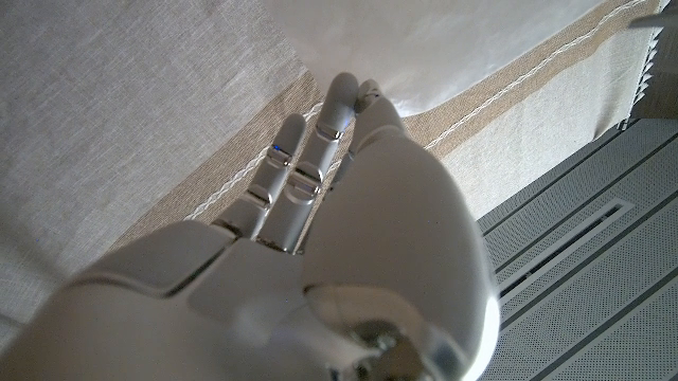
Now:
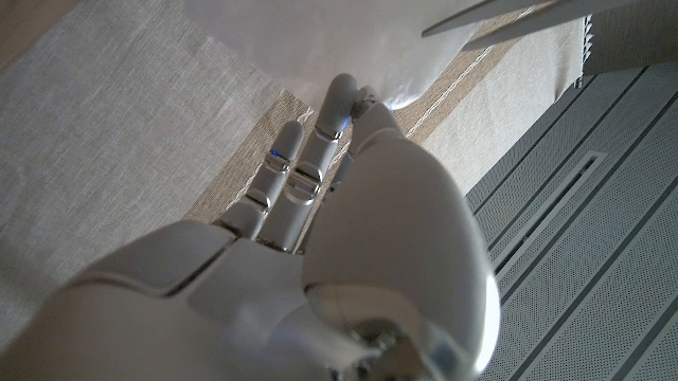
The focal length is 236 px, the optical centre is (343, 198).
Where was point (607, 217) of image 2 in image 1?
[621, 272]
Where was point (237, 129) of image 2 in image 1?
[246, 106]
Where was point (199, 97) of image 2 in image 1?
[209, 63]
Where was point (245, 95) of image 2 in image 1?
[259, 70]
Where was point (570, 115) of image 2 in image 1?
[601, 156]
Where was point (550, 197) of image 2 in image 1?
[563, 237]
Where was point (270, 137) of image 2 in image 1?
[280, 121]
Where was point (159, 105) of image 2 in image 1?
[163, 63]
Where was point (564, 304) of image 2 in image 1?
[557, 351]
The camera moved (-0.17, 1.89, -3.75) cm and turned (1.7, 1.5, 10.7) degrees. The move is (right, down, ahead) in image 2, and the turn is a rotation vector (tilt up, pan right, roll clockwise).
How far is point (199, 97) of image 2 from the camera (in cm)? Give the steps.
Same point in image 1: (209, 63)
Lens distortion: small, but non-square pixels can throw off triangulation
Depth ≈ 37.8 cm
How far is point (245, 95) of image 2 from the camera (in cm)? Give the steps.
Same point in image 1: (259, 70)
Lens distortion: small, but non-square pixels can throw off triangulation
Depth ≈ 40.5 cm
